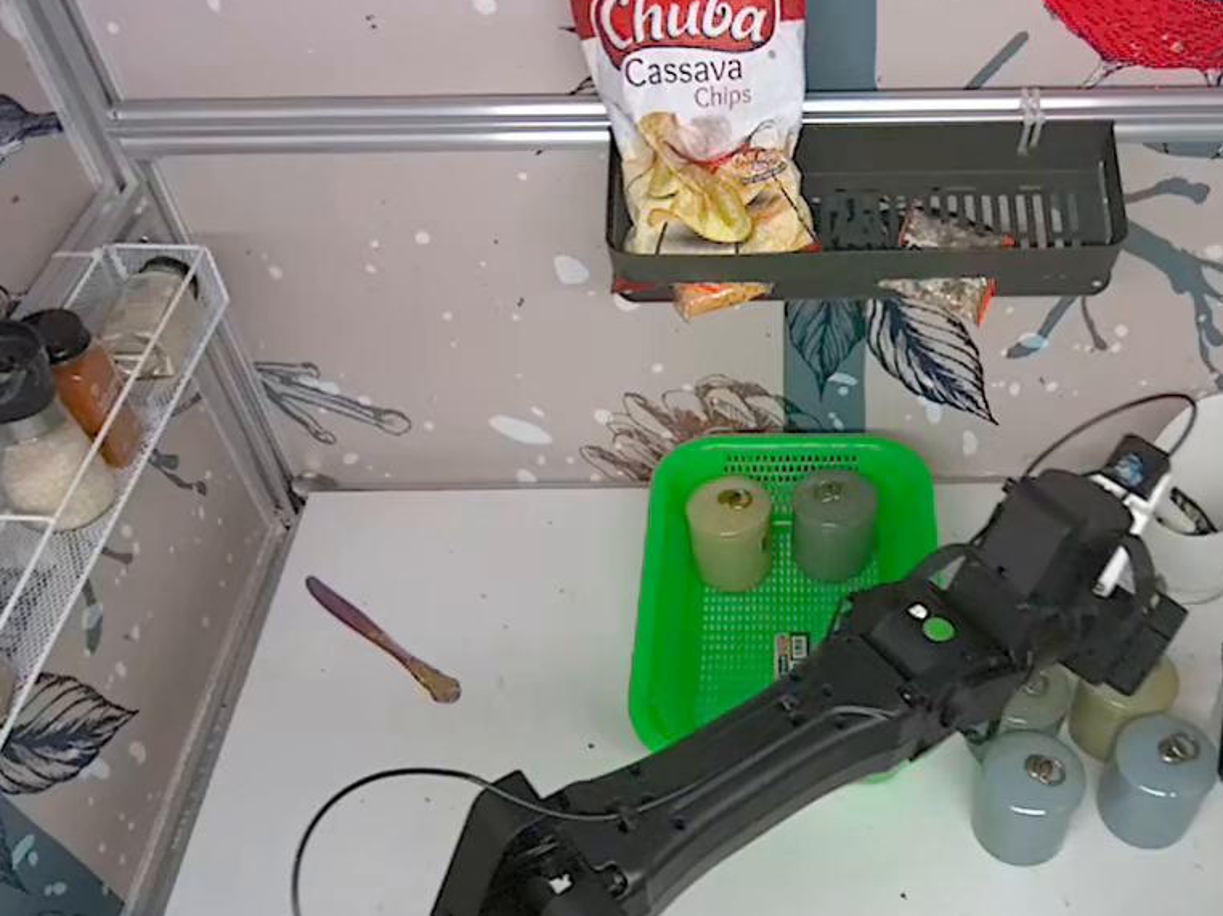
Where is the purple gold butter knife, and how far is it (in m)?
(442, 687), 1.069 m
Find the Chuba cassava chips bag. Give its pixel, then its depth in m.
(702, 111), 0.852 m
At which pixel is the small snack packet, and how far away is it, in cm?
(931, 231), 92.5 cm
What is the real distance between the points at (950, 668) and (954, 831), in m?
0.43
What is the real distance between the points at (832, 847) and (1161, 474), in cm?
43.1
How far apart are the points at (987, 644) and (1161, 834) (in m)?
0.45
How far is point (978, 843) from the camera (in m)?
0.97
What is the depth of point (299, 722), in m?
1.05
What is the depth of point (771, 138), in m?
0.87
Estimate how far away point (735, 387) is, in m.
1.19
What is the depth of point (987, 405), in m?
1.22
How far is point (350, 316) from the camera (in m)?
1.12
